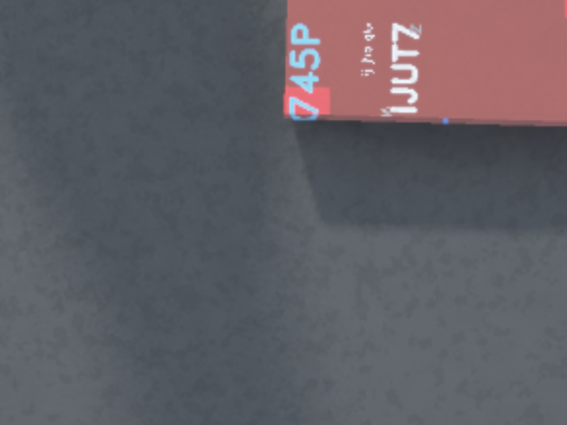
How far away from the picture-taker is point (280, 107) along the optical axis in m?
0.51

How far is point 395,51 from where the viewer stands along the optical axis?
494mm

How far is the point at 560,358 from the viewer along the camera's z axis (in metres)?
0.51

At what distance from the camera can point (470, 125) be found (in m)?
0.51
